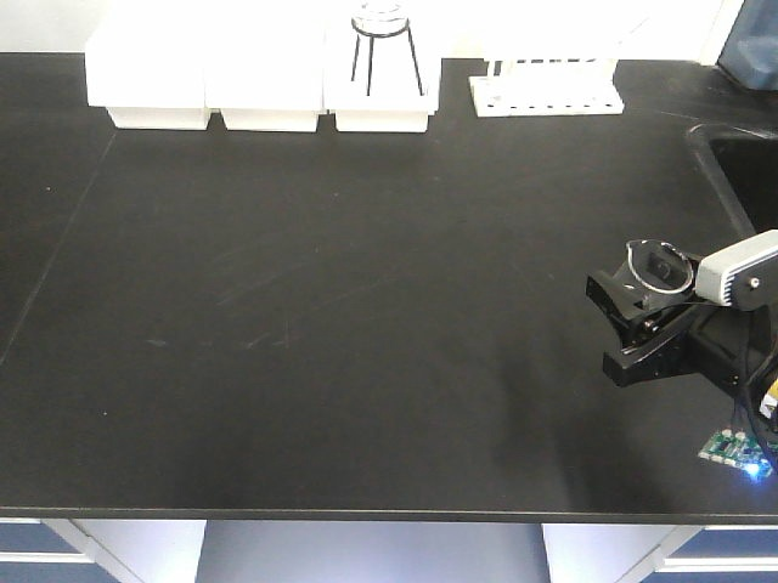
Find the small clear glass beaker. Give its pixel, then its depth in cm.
(660, 271), 48.0 cm
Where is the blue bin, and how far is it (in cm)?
(750, 52), 92.7 cm
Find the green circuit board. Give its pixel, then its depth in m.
(727, 446), 0.380 m
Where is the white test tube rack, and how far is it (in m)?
(511, 86), 0.892 m
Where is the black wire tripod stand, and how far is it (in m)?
(411, 40), 0.969 m
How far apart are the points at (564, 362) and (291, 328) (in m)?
0.29
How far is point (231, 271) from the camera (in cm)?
68.8
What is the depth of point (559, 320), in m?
0.65
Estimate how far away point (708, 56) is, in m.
0.98
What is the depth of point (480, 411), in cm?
57.8
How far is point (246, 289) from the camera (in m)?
0.67
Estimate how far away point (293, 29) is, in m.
0.95
